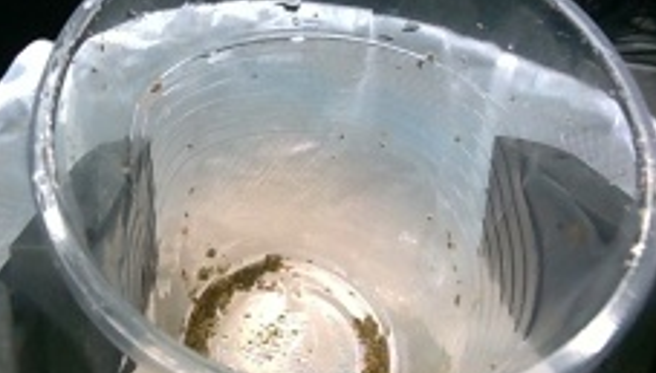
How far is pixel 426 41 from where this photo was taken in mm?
114

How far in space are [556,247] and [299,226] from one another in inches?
3.39

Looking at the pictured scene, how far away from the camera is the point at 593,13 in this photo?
186.3 centimetres

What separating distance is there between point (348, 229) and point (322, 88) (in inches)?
1.85

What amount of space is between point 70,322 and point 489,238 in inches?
2.82

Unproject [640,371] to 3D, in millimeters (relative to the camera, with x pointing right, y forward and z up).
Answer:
(38, 83, -23)

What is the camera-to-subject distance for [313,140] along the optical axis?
0.479 feet

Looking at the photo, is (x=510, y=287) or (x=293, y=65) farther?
(x=293, y=65)

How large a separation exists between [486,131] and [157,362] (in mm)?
72

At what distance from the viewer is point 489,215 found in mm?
114

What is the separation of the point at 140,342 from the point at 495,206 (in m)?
0.070

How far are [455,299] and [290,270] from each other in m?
0.053

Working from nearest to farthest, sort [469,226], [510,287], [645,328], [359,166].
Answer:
[645,328] < [510,287] < [469,226] < [359,166]

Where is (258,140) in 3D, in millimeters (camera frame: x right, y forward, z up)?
(-16, 141, 11)

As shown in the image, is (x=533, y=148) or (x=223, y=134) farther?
(x=223, y=134)

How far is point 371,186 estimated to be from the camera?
15.3 cm

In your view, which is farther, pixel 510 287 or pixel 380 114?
pixel 380 114

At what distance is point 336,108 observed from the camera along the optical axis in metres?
0.137

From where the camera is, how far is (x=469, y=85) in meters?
0.111

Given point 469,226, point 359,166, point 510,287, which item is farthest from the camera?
point 359,166

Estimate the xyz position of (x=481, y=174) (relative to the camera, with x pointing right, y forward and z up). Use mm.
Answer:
(27, 116, 2)

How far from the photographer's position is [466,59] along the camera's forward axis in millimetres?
109

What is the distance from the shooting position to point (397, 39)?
117mm
